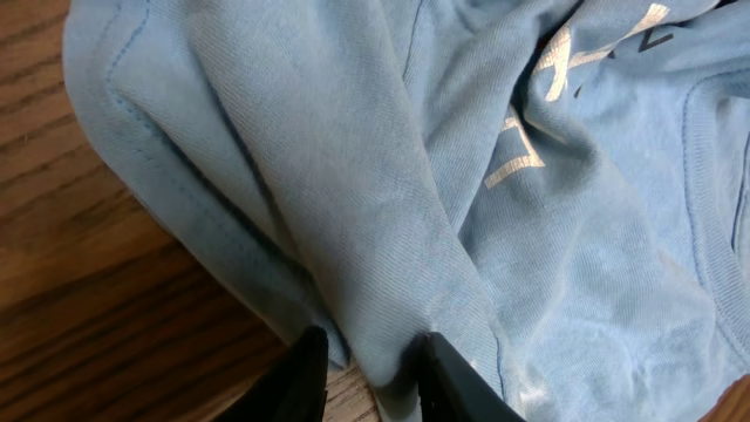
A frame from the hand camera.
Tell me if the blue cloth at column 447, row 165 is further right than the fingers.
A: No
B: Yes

B

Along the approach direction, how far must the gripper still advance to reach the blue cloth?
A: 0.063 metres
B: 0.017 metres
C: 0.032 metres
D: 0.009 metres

C

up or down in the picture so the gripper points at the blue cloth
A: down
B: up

B

